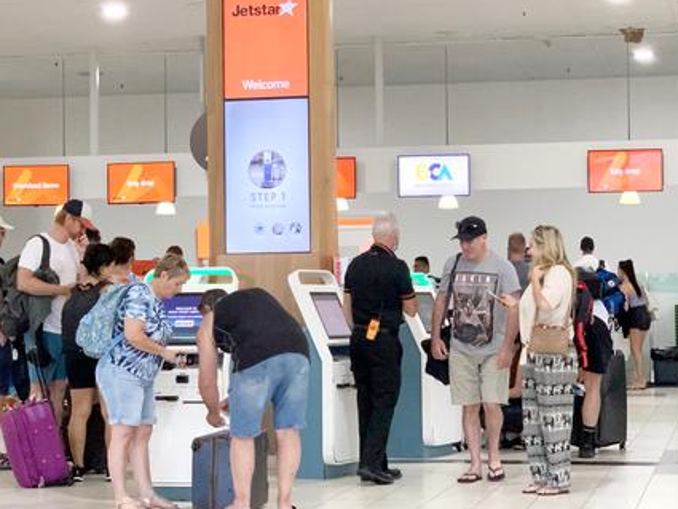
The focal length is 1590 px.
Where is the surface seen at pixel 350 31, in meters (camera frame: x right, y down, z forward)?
(0.13, -2.54, 18.08)

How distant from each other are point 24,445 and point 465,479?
2462 millimetres

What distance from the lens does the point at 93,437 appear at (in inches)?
372

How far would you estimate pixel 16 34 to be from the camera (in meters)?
17.7

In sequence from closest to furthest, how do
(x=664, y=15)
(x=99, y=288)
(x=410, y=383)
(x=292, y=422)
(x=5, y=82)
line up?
(x=292, y=422)
(x=99, y=288)
(x=410, y=383)
(x=664, y=15)
(x=5, y=82)

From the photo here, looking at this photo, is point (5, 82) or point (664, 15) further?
point (5, 82)

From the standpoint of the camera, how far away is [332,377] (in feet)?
30.1

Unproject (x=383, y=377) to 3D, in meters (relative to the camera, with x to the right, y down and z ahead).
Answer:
(0.25, 0.69, 8.96)

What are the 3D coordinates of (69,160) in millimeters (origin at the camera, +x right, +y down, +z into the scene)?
(-3211, -1121, 18927)

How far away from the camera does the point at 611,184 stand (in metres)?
17.5

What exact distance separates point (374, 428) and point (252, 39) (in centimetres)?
271

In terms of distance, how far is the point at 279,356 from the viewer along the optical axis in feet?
23.9

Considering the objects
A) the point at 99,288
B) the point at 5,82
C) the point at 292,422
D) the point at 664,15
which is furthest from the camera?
the point at 5,82

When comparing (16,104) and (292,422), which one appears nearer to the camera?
(292,422)

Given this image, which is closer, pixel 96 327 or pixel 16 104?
pixel 96 327

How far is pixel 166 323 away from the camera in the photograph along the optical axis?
25.8ft

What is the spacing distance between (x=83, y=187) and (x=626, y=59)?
7183 millimetres

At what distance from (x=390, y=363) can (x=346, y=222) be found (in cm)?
778

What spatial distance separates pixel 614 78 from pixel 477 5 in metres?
6.27

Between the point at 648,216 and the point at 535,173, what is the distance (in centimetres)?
464

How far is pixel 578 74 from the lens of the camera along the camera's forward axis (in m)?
21.9

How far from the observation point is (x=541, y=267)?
8.63 meters

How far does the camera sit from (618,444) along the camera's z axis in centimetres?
1078
